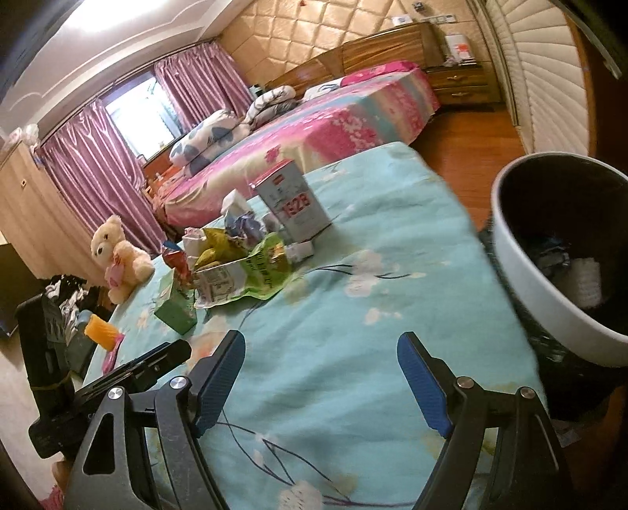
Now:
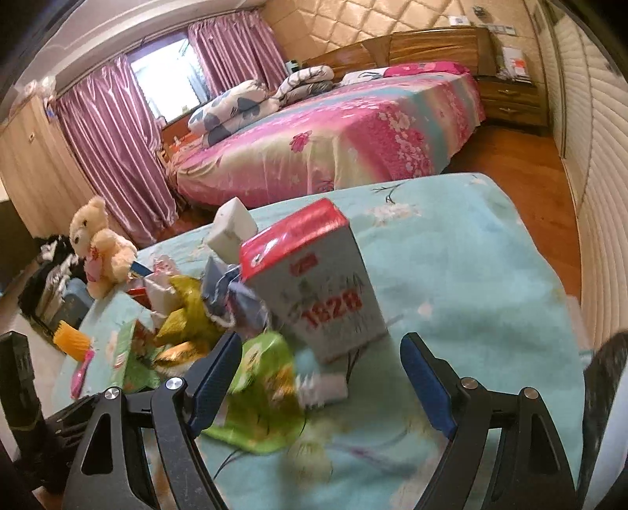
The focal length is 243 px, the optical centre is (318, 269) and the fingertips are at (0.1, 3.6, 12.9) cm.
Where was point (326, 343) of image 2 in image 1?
[298, 228]
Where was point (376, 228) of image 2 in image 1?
[324, 185]
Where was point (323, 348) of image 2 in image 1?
[297, 232]
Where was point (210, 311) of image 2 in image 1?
[231, 235]
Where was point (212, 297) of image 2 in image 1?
[233, 226]
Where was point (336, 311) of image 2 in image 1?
[298, 206]
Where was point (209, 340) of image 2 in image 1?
[231, 258]
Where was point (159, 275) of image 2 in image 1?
[191, 234]
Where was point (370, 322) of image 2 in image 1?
[318, 214]
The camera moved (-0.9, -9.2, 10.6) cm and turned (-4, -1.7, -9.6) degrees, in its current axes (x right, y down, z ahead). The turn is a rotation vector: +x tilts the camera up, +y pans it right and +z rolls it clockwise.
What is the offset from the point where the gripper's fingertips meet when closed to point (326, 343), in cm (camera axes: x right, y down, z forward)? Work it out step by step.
Match in image 1: (298, 228)
Lens distortion: small
Without the rotation = (298, 228) rotated by (4, 1.7, 9.6) degrees = (314, 208)
Parallax in y = 208 - 343 = -135 px
Pixels from centre = 208 - 269 = -61 px
Depth = (focal length * move down - pixels from centre * move ahead) / parallax = (243 * (-9.2) - (-61) * 10.6) / (-135) = (-2235.6 - (-646.6)) / (-135) = -1589 / (-135) = 11.8 cm
Right of the camera = (x - centre x) * depth / focal length = (326 - 318) * 11.8 / 243 = 0.4 cm
Down from the camera = (y - centre y) * depth / focal length = (343 - 269) * 11.8 / 243 = 3.6 cm
From the fingertips = (right, down, depth) - fingertips = (0.4, 3.6, 11.8) - (0.1, 3.6, 12.9) = (0.3, 0.0, -1.1) cm
If I closed now, would that point be between the fingertips? yes
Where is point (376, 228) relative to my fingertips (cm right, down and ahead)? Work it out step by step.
Match in image 1: (324, 185)
Lens distortion: small
Without the rotation = (324, 185) rotated by (4, 1.7, 9.6) degrees = (347, 168)
Parallax in y = 168 - 228 = -60 px
Pixels from centre = 168 - 269 = -101 px
Depth = (focal length * move down - pixels from centre * move ahead) / parallax = (243 * (-9.2) - (-101) * 10.6) / (-60) = (-2235.6 - (-1070.6)) / (-60) = -1165 / (-60) = 19.4 cm
Right of the camera ~ 4.8 cm
Down from the camera ~ -3.4 cm
From the fingertips = (right, down, depth) - fingertips = (4.8, -3.4, 19.4) - (0.1, 3.6, 12.9) = (4.7, -7.0, 6.5) cm
If I closed now, would that point be between the fingertips? no
